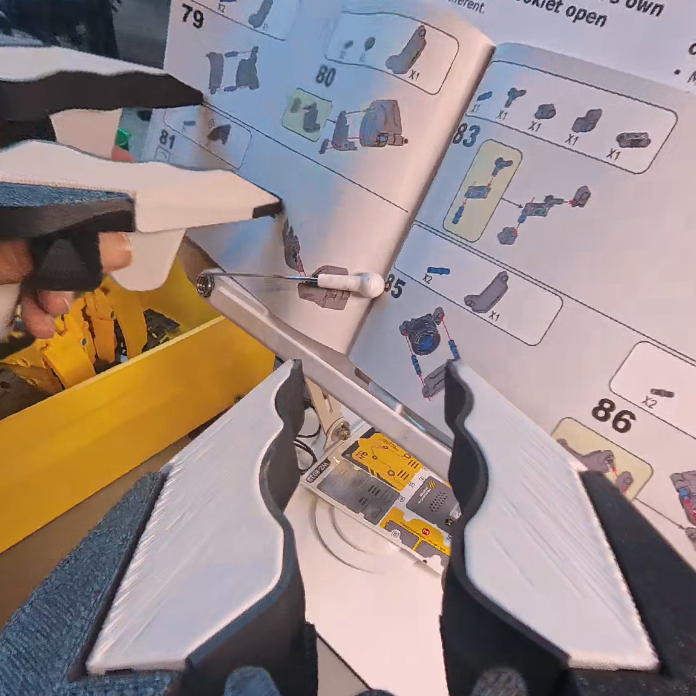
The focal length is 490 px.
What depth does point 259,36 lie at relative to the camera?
0.756 ft

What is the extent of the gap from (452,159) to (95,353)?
0.906ft

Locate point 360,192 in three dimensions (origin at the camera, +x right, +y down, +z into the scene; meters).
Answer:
(0.006, -0.058, 0.200)

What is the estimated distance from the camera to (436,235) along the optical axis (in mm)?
189

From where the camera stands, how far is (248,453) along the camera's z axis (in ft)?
0.314

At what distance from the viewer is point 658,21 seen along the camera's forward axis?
0.522 feet

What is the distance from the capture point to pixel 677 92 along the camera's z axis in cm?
14.9

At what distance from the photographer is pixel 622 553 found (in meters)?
0.070

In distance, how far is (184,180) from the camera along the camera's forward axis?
0.202 metres

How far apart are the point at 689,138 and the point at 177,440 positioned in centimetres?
35.2

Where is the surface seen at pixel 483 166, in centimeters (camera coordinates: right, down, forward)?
(4.9, -6.2, 18.0)

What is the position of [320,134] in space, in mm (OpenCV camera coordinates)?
(-10, -83, 209)

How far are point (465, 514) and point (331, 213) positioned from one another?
0.142 meters

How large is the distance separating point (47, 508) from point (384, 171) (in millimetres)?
277

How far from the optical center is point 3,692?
56 millimetres

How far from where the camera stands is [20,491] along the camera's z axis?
27.6cm
